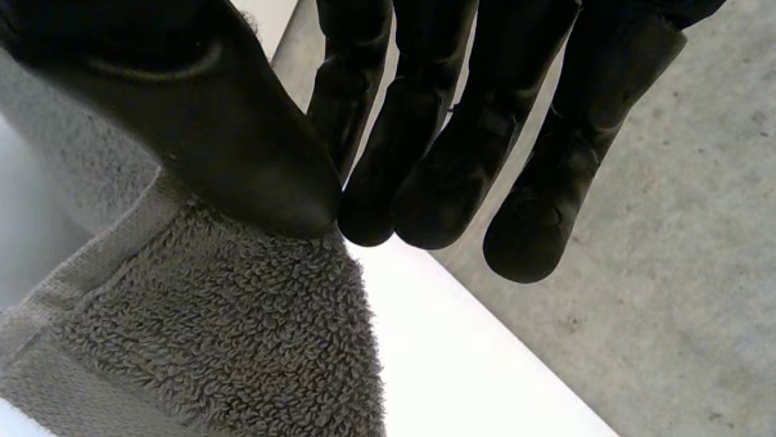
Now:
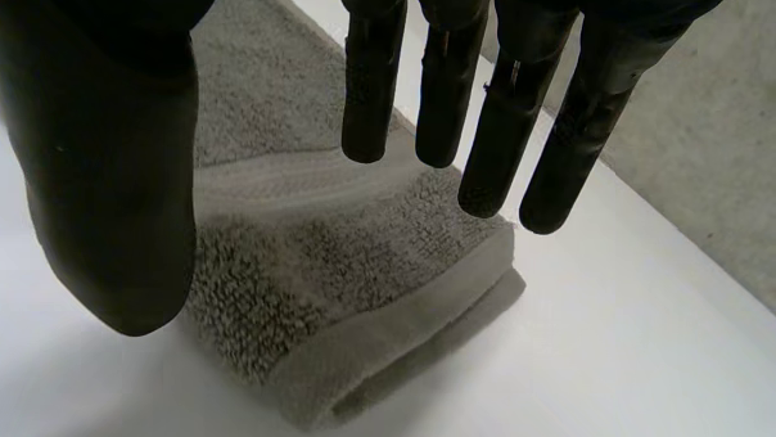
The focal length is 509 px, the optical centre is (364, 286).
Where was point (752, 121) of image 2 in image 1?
[673, 359]
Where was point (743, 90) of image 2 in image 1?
[662, 333]
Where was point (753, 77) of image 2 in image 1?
[669, 325]
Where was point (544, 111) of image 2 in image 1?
[507, 330]
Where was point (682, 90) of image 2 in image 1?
[616, 327]
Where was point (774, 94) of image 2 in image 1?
[686, 340]
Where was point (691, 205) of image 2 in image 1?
[634, 421]
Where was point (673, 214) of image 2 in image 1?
[620, 427]
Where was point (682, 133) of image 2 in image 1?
[620, 361]
